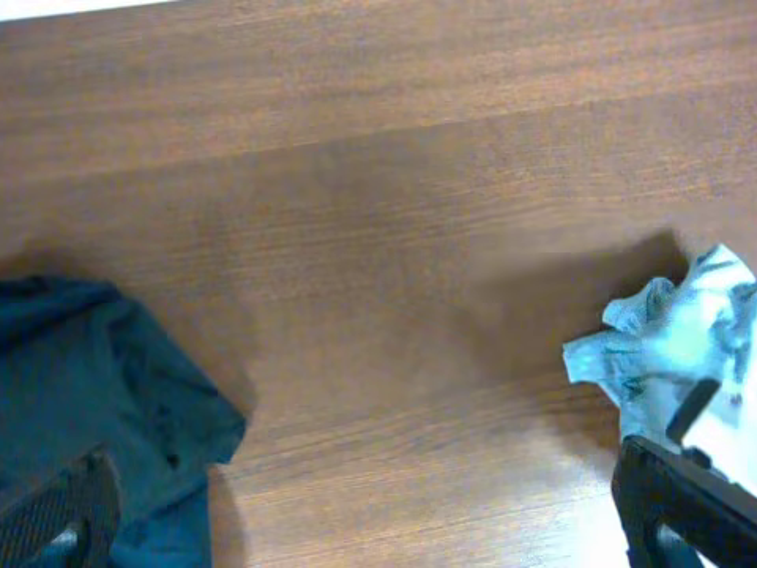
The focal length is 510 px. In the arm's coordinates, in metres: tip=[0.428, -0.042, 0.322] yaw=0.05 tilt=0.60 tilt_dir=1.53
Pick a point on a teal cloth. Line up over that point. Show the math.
Teal cloth: at (27, 369)
Spot straight below the gripper: (344, 380)
Gap right in the picture ≈ -0.207 m
Gap up in the picture ≈ 0.009 m
Picture right, in the arm's axes = (cos(yaw), sin(yaw)) = (cos(0.05), sin(0.05)) = (0.999, 0.050)
Picture up, in the arm's axes = (-sin(yaw), cos(yaw)) = (-0.050, 0.999)
Move = gap right × picture right + gap up × picture up = -0.207 × (0.999, 0.050) + 0.009 × (-0.050, 0.999) = (-0.207, -0.001) m
New position = tip + move = (0.428, -0.042) + (-0.207, -0.001) = (0.221, -0.043) m
Distance to move = √((-0.207)² + (-0.001)²) = 0.207 m
Lined up to begin with (within 0.02 m)? 0.207 ≥ 0.02, so no
